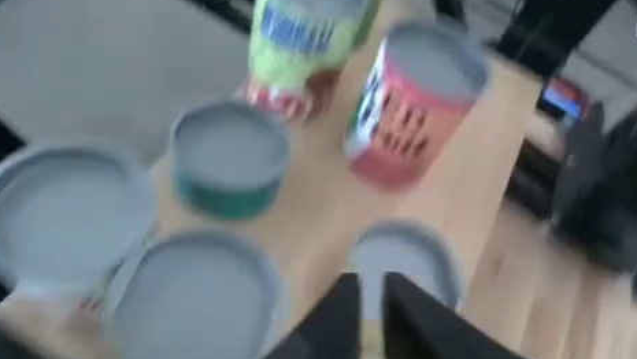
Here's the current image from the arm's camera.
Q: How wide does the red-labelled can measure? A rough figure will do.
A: 57 mm
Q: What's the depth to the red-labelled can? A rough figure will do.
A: 234 mm
